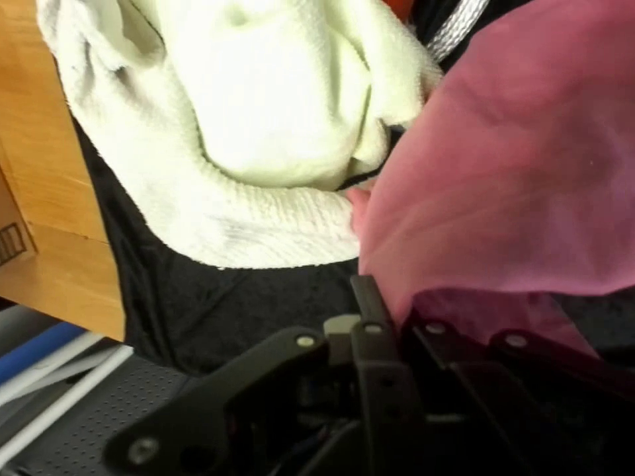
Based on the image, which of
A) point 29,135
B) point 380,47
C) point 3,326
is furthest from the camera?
point 3,326

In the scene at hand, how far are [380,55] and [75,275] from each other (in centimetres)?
47.6

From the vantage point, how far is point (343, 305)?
16.55 inches

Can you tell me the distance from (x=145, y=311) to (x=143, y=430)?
468mm

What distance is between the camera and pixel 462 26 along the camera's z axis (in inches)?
10.72

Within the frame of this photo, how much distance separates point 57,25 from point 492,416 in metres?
0.373

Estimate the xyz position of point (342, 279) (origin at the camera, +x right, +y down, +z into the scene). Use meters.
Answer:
(0.021, 0.034, 0.406)

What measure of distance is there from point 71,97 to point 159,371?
938mm

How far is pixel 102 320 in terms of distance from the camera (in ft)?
1.909

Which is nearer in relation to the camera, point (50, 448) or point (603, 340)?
point (603, 340)

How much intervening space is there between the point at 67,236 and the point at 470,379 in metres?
0.533

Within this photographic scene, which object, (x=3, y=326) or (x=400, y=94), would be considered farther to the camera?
(x=3, y=326)

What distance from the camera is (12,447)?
984 millimetres

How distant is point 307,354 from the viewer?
0.378 ft

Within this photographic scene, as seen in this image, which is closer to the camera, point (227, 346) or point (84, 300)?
point (227, 346)

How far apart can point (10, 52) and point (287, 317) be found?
1.158 ft

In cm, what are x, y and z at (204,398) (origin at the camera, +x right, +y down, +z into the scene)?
(-2.3, 3.3, 9.7)

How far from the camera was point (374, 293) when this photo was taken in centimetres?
15.3

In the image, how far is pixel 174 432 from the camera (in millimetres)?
87

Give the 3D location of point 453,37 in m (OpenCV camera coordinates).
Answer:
(0.075, -0.112, 0.277)

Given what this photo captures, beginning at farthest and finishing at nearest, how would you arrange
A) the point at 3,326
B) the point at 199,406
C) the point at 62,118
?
the point at 3,326 → the point at 62,118 → the point at 199,406

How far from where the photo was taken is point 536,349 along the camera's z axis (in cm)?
11.9

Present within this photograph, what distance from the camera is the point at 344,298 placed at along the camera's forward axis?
416mm
